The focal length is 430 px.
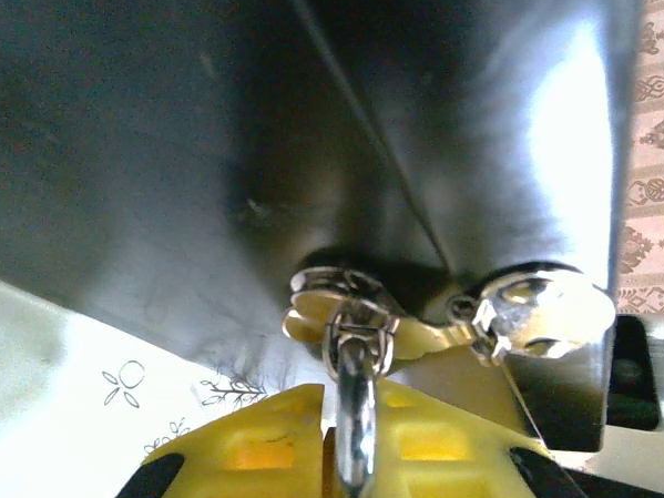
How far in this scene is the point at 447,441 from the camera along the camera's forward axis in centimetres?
7.1

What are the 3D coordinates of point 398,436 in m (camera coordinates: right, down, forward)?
(0.011, 0.030, 0.070)

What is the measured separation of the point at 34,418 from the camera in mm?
72

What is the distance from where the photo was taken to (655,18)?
575 mm

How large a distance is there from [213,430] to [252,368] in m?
0.037

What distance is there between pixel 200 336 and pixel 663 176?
654 mm

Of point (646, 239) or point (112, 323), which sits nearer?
point (112, 323)

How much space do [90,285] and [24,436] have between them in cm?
2.6

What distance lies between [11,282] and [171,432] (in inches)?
1.81

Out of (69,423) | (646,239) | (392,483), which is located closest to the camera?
(392,483)

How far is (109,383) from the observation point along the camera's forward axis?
0.276ft

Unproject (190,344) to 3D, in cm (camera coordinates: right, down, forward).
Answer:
(-3.1, 2.1, 9.6)

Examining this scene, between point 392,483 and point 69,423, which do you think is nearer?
point 392,483

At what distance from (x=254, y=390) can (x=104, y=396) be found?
0.046m

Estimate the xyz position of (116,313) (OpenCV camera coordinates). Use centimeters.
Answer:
(-4.1, 1.2, 8.3)

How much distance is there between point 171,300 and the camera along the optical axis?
0.081 metres

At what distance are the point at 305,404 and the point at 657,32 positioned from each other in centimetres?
73.9

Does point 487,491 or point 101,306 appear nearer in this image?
point 487,491

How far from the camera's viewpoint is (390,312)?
2.95 inches

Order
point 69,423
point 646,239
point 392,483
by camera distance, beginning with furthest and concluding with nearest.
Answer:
point 646,239
point 69,423
point 392,483

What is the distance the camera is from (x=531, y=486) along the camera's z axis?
55 millimetres

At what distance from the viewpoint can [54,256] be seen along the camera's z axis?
0.229ft

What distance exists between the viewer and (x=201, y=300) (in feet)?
0.265
